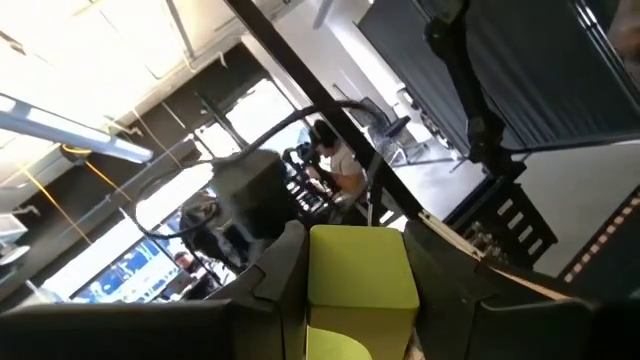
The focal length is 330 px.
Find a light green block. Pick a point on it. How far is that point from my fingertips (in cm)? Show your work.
Where the fingertips would meet: at (353, 239), depth ≈ 11.0 cm
Light green block: at (363, 293), depth ≈ 8.5 cm
Forward = object depth − fingertip depth = 8.5 − 11.0 = -2.5 cm
Right of the fingertips ≈ 0.1 cm
Down from the fingertips ≈ 1.0 cm
Straight-line distance = √(forward² + right² + down²) = √((-2.5)² + 0.1² + 1.0²) = 2.7 cm
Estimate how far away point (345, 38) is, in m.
3.848
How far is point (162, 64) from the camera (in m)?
3.863
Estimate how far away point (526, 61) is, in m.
1.991
